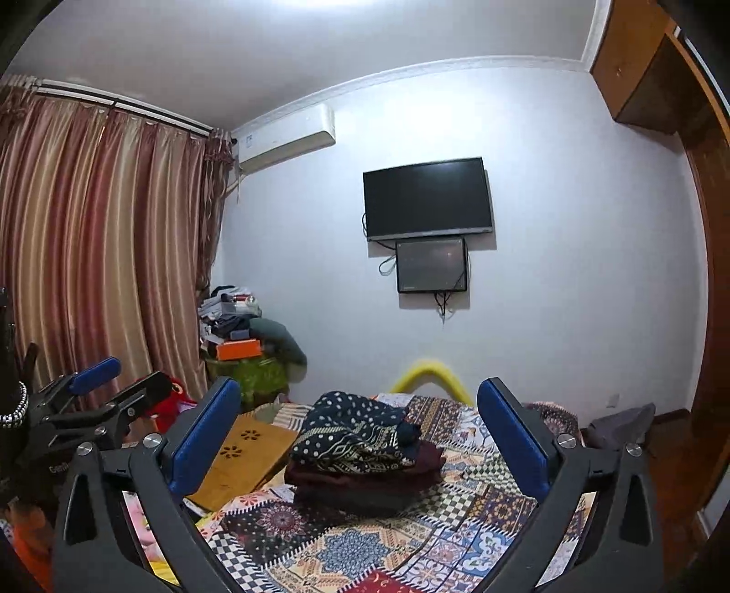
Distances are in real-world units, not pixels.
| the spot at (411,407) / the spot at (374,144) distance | 1.55 m. |
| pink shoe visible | NO. |
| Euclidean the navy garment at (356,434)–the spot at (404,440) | 0.08 m. |
